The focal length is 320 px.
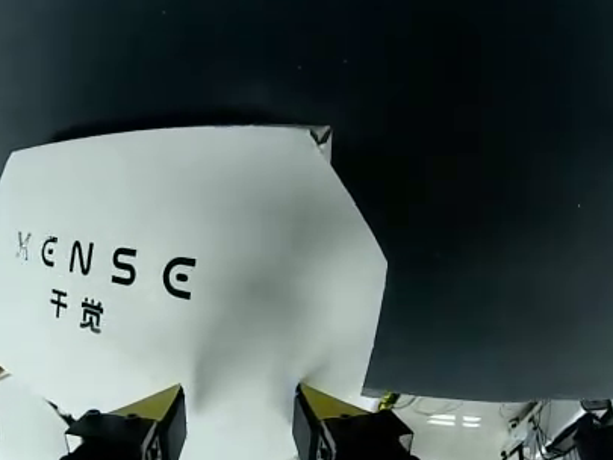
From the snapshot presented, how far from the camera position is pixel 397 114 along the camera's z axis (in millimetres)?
141

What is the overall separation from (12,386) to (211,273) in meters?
3.93

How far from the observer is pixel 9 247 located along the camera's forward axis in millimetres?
134

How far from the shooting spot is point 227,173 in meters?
0.12

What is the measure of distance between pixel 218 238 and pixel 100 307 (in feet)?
0.22

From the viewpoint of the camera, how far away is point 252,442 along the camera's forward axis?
4.12 inches

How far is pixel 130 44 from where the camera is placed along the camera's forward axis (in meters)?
0.14

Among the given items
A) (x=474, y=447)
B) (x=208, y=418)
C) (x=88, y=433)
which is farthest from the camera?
(x=474, y=447)

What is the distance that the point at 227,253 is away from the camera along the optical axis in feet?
0.37

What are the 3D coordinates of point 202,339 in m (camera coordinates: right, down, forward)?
(-0.039, 0.041, 0.111)

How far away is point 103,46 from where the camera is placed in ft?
0.46

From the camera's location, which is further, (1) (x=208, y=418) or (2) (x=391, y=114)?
(2) (x=391, y=114)

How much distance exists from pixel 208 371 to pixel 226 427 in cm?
2.5

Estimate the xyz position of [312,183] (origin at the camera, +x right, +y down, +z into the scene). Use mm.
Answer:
(2, -17, 114)

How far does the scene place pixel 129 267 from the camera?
118mm

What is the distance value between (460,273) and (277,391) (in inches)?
4.82

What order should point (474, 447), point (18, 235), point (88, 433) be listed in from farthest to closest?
point (474, 447) → point (18, 235) → point (88, 433)

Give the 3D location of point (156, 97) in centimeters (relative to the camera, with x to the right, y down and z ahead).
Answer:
(-7.9, -7.8, 15.5)

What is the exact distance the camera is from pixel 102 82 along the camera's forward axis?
0.501 ft

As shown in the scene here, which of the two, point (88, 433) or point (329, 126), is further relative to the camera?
point (329, 126)

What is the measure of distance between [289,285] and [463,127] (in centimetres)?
11.1

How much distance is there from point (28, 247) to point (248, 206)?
137 mm

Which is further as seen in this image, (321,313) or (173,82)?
(173,82)
